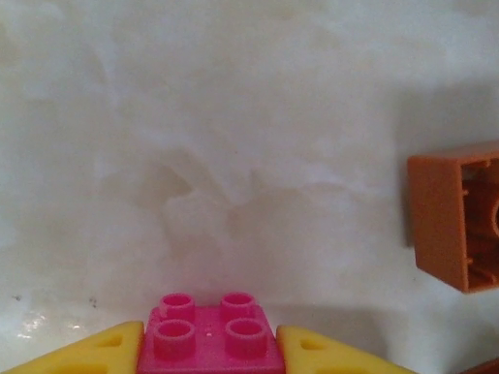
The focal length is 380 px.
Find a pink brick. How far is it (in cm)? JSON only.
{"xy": [210, 370], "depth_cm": 7.5}
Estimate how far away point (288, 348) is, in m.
0.079
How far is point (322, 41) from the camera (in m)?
0.099
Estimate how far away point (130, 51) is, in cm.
9.7
